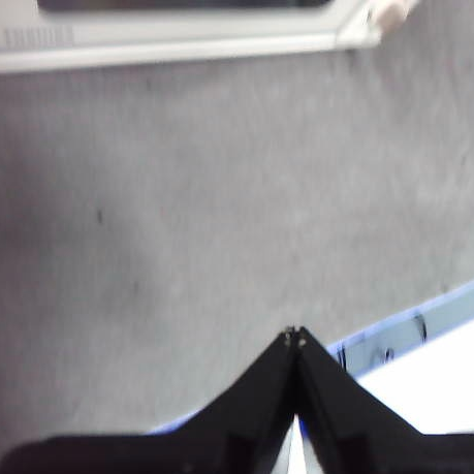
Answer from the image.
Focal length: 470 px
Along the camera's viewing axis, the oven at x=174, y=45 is 358 mm out.
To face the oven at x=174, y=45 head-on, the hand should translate 93 mm left and 90 mm up.
